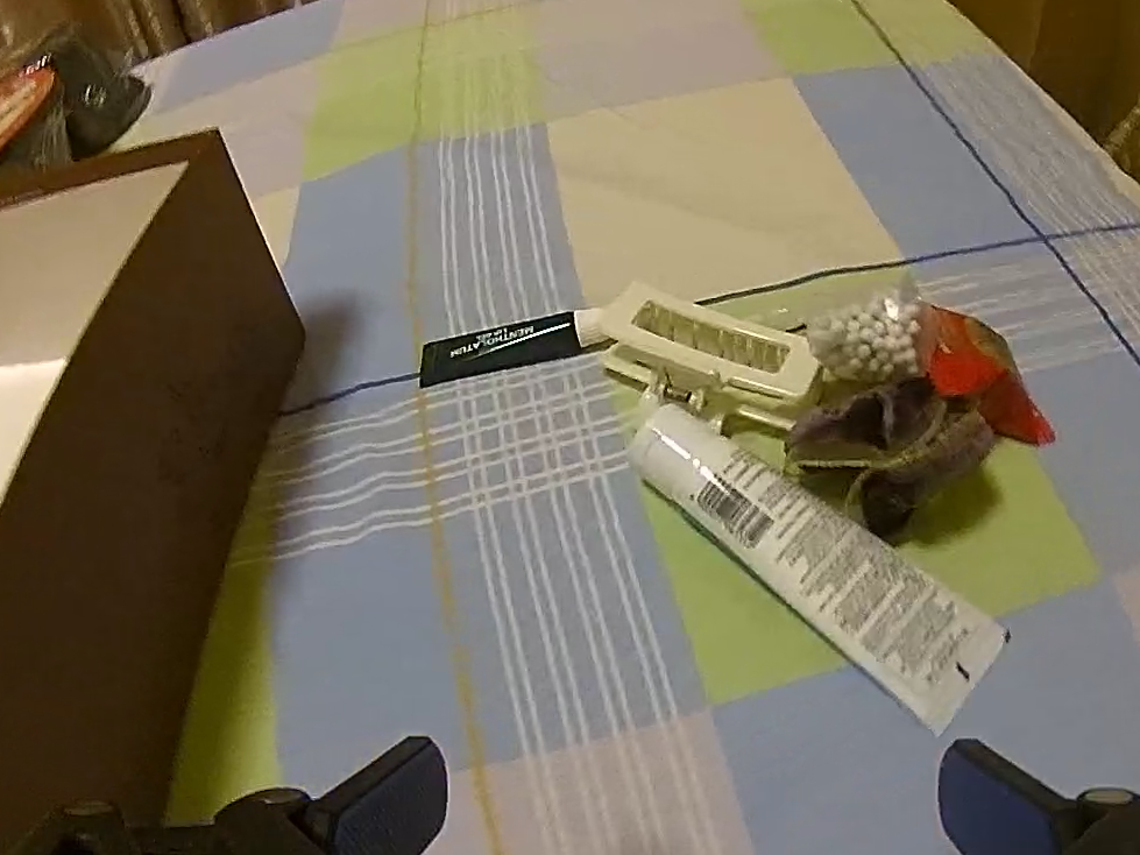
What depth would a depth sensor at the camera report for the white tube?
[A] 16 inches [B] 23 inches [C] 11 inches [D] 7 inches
C

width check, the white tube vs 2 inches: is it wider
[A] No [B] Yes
A

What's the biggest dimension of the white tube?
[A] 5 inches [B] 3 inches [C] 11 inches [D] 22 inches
A

